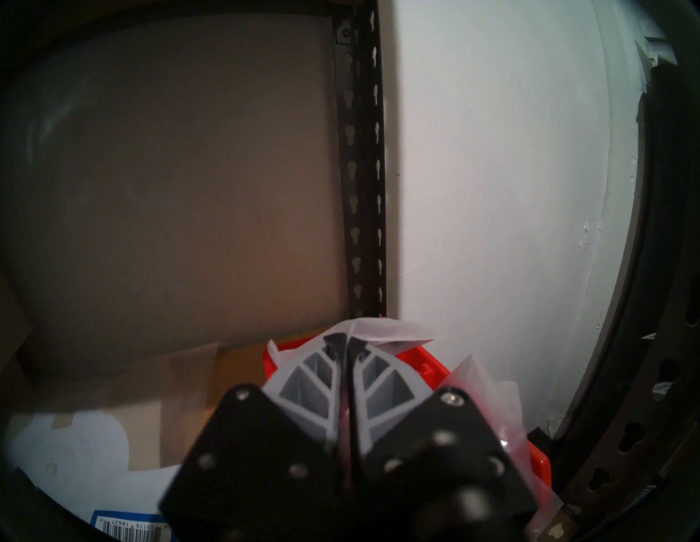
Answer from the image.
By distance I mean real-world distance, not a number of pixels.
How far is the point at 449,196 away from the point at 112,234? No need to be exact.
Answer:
It's about 0.42 m.
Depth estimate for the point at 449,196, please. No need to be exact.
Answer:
0.38 m from the camera.
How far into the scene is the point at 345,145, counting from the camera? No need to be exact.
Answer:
The camera is 0.29 m from the point at 345,145.
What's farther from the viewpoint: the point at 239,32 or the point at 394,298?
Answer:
the point at 394,298
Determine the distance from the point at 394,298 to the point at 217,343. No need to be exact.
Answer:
Around 0.25 m, point to point.
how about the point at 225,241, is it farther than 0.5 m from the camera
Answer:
no
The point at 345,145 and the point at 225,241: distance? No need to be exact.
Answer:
Somewhere around 0.17 m.
